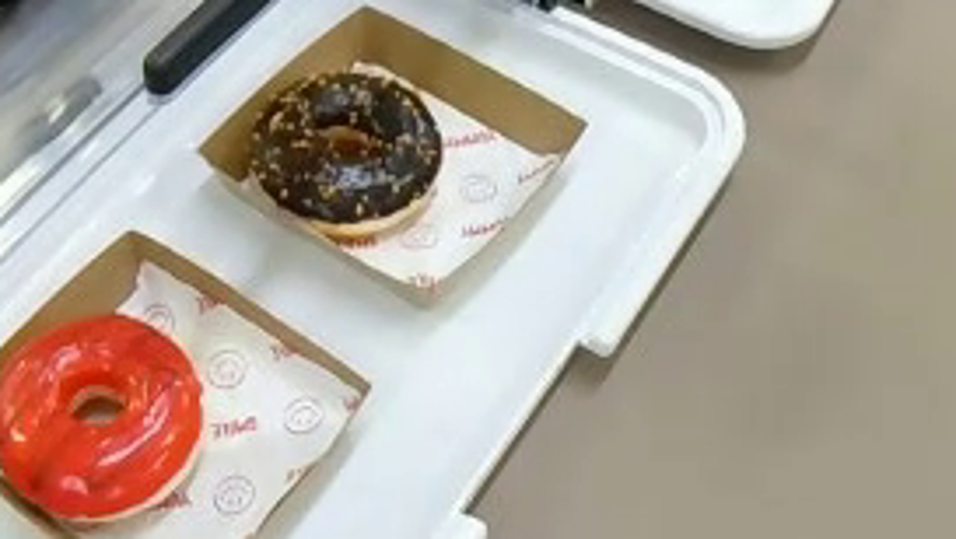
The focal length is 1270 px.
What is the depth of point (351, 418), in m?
0.527
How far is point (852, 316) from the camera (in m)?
0.601
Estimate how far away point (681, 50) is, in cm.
69.4
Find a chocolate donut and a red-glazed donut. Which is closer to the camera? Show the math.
Chocolate donut: at (344, 152), depth ≈ 59.4 cm
Red-glazed donut: at (96, 404), depth ≈ 50.9 cm
Depths: 50.9 < 59.4
Closer: red-glazed donut
